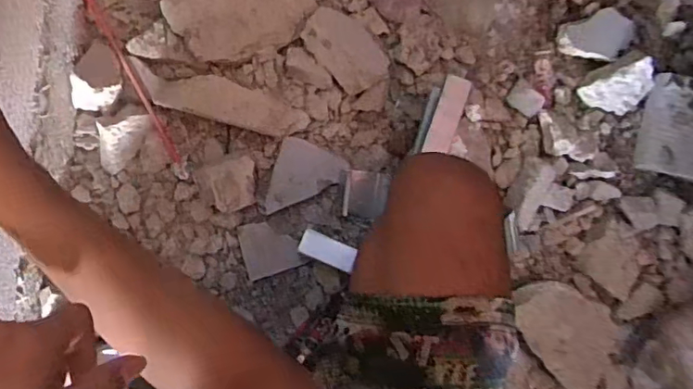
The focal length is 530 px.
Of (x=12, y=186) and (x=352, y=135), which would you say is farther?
(x=352, y=135)

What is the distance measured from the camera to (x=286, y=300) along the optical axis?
769mm

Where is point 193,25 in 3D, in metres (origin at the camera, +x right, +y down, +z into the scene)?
(-0.206, -0.226, 0.699)

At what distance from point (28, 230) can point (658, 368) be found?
80.1 centimetres

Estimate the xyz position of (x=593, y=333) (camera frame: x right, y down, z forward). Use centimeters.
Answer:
(33.6, 19.2, 76.5)

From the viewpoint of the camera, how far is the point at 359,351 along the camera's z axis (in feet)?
1.57

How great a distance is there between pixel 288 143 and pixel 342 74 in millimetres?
120

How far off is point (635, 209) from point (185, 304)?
2.303 ft

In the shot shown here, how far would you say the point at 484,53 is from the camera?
2.655ft

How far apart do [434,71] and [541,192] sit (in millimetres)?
232

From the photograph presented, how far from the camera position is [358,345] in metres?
0.48

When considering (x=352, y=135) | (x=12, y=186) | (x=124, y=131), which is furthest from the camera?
(x=352, y=135)

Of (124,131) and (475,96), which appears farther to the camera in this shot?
(475,96)

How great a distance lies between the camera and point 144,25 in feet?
2.46

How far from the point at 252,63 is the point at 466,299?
0.47m

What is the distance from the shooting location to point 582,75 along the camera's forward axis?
83.0 centimetres

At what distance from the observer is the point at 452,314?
1.463ft

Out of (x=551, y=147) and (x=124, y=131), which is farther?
(x=551, y=147)

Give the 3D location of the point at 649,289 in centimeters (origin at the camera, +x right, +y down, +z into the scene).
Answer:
(42.9, 13.6, 80.3)

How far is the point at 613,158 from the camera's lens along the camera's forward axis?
82.5 centimetres

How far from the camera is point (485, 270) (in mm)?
460

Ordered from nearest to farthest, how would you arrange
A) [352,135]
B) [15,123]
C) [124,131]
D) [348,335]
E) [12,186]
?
1. [12,186]
2. [348,335]
3. [15,123]
4. [124,131]
5. [352,135]

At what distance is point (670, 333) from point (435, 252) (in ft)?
1.64
